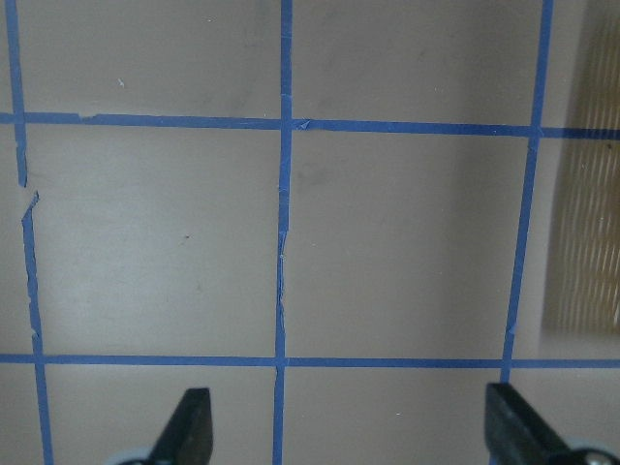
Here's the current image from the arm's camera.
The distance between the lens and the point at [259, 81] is 412 mm.
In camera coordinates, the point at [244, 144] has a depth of 423 mm.
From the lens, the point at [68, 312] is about 447 mm away.
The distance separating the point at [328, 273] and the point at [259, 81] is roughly 196 mm.
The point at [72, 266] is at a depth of 438 mm.
